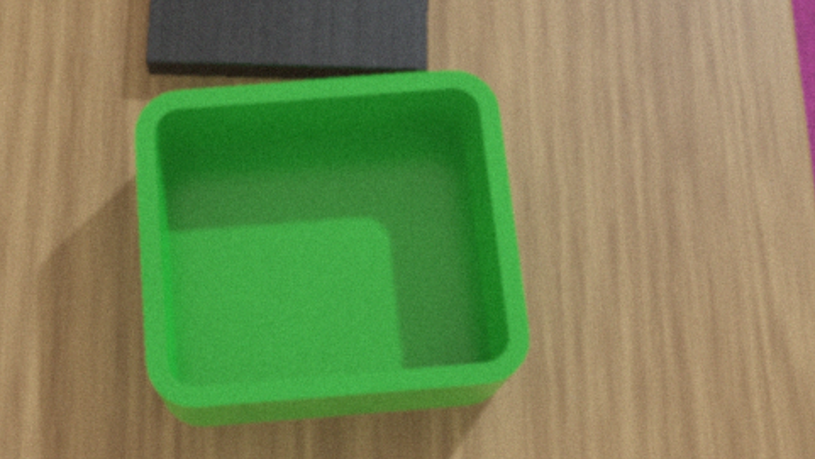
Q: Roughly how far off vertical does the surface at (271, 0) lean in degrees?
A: 90 deg.
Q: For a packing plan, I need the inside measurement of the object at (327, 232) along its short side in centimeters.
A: 8 centimetres.
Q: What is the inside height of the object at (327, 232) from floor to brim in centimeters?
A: 3 centimetres.
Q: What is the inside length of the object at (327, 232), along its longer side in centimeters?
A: 10 centimetres.
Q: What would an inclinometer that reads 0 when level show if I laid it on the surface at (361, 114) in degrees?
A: 90 deg.
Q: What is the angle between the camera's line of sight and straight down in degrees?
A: 18 deg.
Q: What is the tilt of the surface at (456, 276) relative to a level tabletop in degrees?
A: 0 deg.
